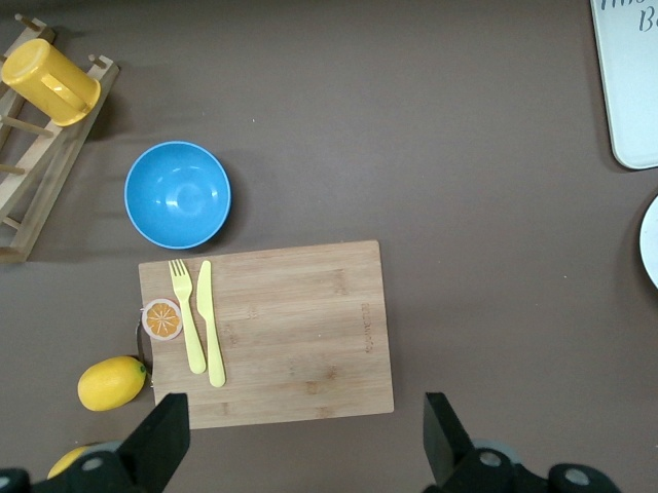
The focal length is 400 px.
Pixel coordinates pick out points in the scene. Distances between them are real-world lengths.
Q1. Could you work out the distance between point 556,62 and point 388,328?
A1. 0.426m

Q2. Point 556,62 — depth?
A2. 0.531m

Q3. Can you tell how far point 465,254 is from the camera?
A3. 0.544m

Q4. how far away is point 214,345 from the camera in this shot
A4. 0.540m

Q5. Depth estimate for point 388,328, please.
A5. 0.550m

